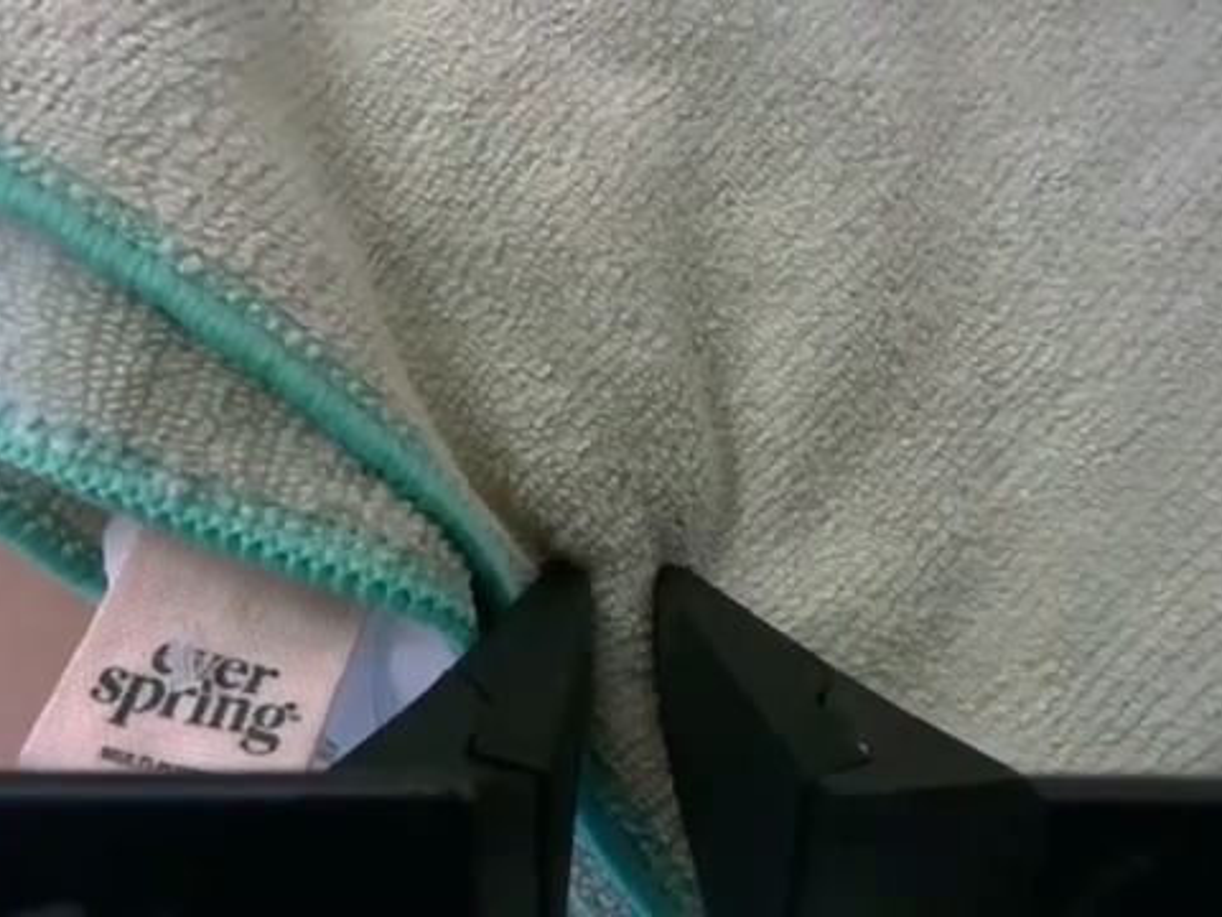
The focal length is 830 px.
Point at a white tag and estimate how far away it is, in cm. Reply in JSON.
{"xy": [202, 676], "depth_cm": 9.0}
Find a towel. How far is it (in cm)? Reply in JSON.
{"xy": [831, 301], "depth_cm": 10.4}
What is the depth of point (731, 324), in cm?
10.3
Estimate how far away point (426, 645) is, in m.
0.096
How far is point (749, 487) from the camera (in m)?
0.101
